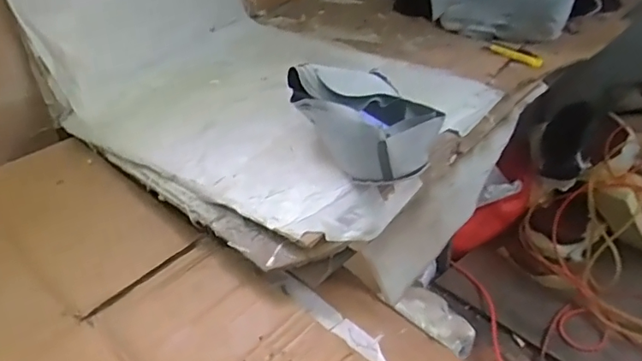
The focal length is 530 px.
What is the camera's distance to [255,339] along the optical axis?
29.66 inches

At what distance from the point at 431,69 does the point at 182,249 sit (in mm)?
649

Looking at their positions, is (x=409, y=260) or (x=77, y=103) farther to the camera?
(x=77, y=103)

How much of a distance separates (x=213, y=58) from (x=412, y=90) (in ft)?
1.559

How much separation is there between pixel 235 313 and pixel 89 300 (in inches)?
9.24

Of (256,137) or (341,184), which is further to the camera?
(256,137)

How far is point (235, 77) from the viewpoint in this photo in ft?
3.920

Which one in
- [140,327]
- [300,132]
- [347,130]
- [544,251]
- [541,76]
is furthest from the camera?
[544,251]

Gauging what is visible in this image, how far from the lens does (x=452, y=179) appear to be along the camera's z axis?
0.954 m

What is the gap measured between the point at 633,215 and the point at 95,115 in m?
1.432

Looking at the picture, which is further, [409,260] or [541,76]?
[541,76]

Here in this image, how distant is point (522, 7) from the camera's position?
118.3cm

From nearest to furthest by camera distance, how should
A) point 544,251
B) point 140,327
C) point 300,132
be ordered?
point 140,327 → point 300,132 → point 544,251

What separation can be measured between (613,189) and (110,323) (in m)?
1.344

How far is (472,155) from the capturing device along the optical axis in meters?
0.995

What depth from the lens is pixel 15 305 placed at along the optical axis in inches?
31.63

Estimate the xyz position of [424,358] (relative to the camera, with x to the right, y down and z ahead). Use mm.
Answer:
(148, 255, 759)

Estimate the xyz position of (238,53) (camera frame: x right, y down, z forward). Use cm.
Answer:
(-19.9, -30.6, 126.9)

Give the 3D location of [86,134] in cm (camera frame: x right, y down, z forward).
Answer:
(-49.0, -9.5, 110.1)

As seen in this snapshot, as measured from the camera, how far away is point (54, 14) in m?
1.080

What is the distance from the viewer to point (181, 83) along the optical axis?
1.193 meters

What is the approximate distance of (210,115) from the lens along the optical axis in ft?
3.651

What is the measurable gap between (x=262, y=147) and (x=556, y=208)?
0.934 meters
